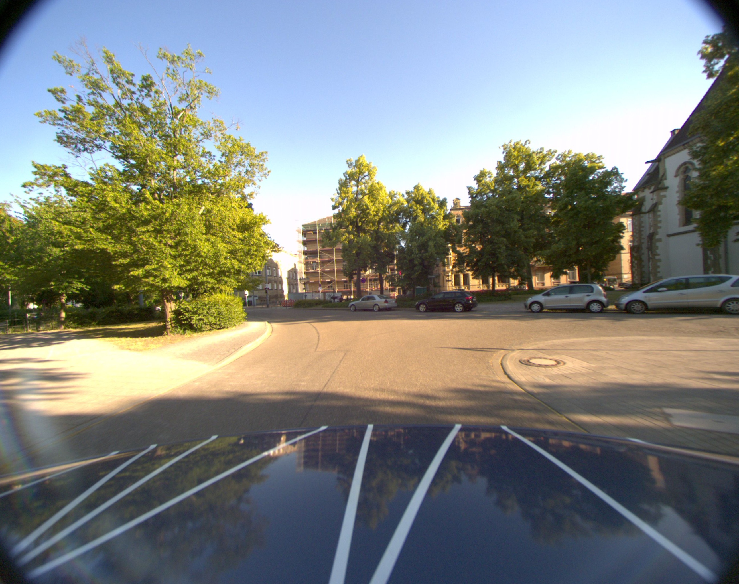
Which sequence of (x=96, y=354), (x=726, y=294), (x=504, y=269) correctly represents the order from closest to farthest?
1. (x=96, y=354)
2. (x=726, y=294)
3. (x=504, y=269)

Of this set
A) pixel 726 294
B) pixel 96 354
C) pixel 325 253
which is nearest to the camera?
pixel 96 354

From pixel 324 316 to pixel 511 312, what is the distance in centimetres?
1273

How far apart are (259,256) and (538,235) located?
3142 cm

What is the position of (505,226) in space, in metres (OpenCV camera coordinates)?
(11.65, -5.92, 22.54)

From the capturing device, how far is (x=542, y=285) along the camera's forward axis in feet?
163

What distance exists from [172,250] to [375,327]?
8.51 meters

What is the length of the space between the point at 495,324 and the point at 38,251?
81.5 ft

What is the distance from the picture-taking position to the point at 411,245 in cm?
2282

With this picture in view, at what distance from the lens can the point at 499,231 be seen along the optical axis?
889 inches

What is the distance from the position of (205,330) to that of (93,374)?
4.72 metres

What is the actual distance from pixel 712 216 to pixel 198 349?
2582cm

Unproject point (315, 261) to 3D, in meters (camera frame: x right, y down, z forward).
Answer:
(-11.02, -6.55, 51.24)

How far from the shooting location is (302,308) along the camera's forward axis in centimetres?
3266

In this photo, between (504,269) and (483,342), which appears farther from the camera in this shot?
(504,269)

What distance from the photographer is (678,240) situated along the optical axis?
22367mm

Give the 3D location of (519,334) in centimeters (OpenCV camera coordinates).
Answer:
(517, 139, 905)

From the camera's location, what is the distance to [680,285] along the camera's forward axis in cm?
1083

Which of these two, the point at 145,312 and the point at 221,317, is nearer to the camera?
the point at 221,317

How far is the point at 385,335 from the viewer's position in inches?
390

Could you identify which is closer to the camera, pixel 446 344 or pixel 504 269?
pixel 446 344

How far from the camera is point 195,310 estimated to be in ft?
36.3

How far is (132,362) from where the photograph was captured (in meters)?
7.54
